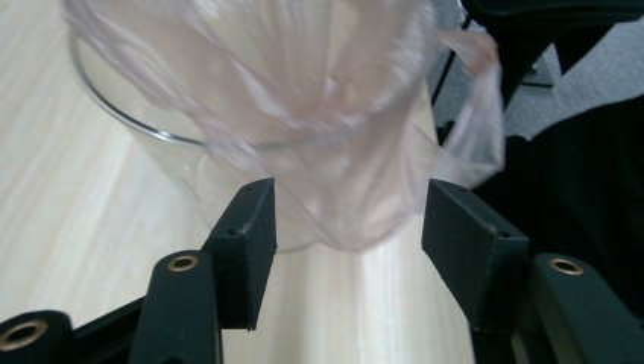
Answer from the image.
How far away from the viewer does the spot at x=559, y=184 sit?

335 millimeters.

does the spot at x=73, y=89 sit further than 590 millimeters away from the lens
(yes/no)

No.

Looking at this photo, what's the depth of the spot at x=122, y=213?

268 millimeters.

